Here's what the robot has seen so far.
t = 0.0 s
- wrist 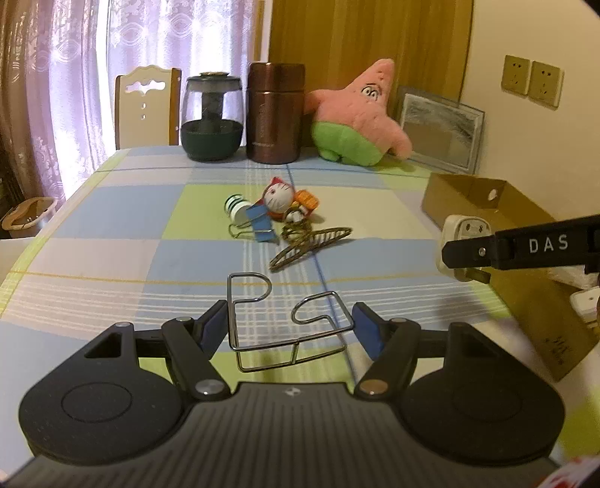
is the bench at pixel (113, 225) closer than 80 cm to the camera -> yes
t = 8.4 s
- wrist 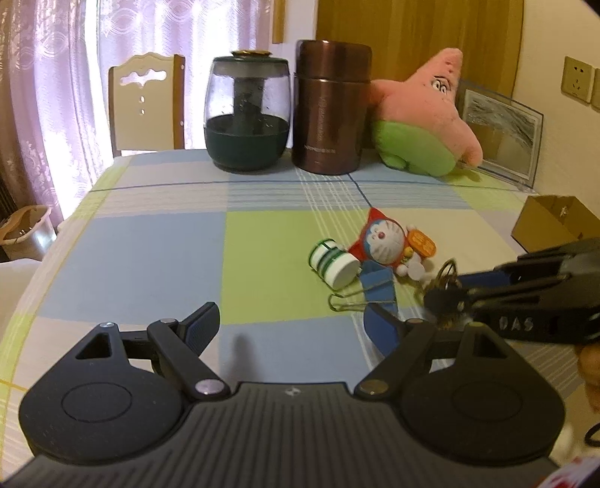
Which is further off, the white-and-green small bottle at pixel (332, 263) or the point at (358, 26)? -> That's the point at (358, 26).
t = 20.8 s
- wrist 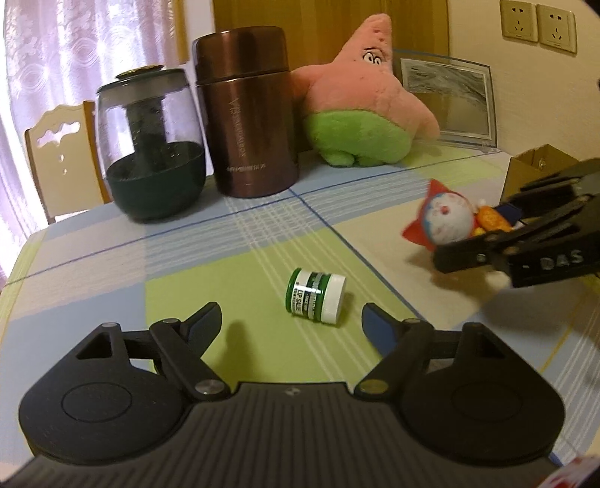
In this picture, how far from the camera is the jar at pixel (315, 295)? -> About 16.1 cm from the camera.
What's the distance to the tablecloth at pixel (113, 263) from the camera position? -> 23.0 cm or so.
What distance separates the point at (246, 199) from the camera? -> Its depth is about 31.7 cm.
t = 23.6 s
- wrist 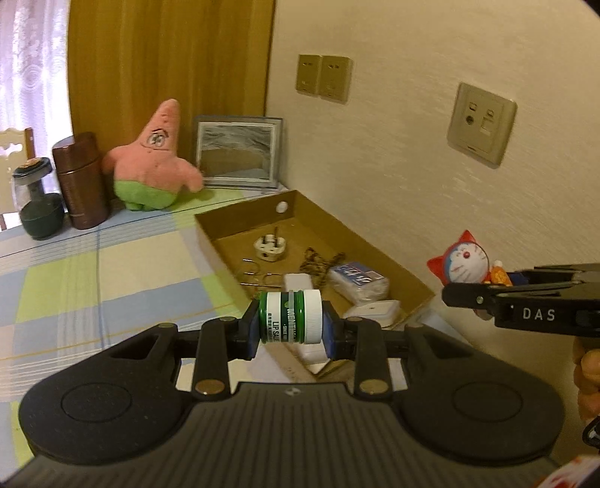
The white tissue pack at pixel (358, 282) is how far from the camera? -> Somewhere near 37.4 cm.
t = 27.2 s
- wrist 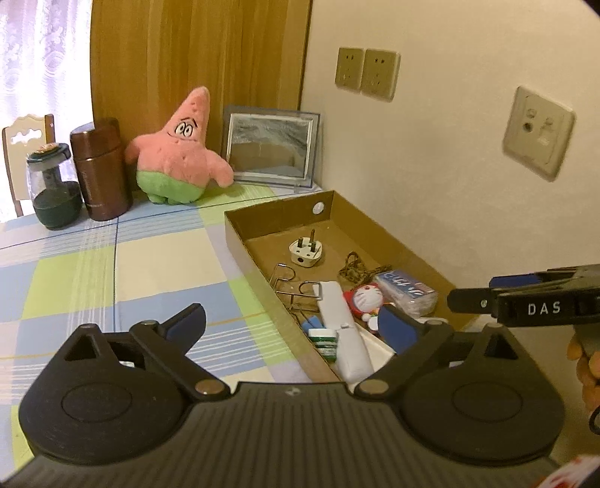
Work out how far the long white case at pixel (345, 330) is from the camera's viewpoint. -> Roughly 31.0 cm from the viewpoint.
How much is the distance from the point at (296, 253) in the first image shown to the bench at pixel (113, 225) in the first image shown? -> Around 24.1 cm, point to point.
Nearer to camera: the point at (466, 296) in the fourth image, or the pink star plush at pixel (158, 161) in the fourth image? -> That would be the point at (466, 296) in the fourth image.
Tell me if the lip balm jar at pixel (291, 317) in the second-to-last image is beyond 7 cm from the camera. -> yes
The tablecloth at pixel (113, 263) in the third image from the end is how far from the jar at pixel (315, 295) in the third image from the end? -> Close to 19.9 cm.
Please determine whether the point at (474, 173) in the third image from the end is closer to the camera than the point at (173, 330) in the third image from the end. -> no
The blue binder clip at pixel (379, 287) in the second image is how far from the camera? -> It's about 19.7 cm away.
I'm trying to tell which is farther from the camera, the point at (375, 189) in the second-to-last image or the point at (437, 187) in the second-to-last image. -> That would be the point at (375, 189) in the second-to-last image.
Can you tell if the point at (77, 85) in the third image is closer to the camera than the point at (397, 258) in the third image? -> no
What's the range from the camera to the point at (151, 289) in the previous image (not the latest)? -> Approximately 39.2 cm.
